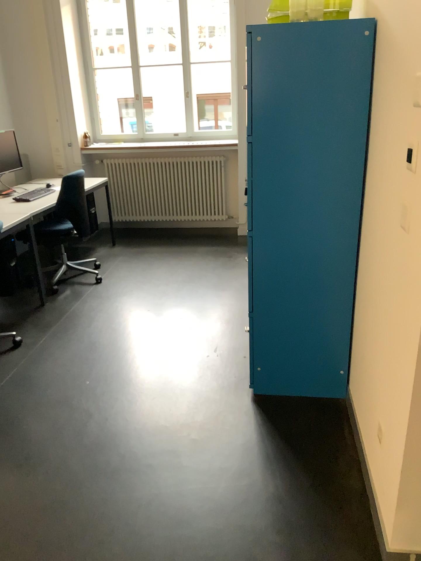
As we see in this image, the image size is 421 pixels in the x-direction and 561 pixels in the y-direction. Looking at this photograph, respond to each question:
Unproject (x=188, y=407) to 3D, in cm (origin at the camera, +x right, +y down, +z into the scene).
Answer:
(-11, 69, 241)

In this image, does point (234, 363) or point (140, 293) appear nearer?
point (234, 363)

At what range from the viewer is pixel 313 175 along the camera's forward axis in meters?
2.04

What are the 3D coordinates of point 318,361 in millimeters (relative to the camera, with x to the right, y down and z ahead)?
(550, 443, 2375)

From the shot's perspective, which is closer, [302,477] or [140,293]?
[302,477]

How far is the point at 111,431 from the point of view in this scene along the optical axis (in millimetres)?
2244

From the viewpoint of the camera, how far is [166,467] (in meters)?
2.02

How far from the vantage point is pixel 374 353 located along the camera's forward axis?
1763 millimetres

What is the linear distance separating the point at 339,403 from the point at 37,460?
1.48m

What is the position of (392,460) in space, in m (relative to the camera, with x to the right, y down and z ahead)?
(0.58, 0.59, 1.49)

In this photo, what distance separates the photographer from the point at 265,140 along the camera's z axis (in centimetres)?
201

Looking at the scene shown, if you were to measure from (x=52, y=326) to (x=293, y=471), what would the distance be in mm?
2065

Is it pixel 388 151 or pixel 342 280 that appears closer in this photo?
pixel 388 151

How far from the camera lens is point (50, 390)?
8.51ft

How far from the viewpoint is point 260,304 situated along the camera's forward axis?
7.50 ft

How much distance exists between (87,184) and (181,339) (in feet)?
7.29

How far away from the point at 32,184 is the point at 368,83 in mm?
3612

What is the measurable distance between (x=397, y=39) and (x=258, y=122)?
2.13ft

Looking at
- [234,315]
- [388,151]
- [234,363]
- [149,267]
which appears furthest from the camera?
[149,267]

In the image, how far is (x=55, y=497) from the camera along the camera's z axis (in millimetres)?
1885

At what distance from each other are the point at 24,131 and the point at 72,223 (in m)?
1.15

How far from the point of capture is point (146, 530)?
1.73m

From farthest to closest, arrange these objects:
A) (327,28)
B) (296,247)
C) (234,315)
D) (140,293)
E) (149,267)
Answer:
(149,267) > (140,293) > (234,315) > (296,247) > (327,28)
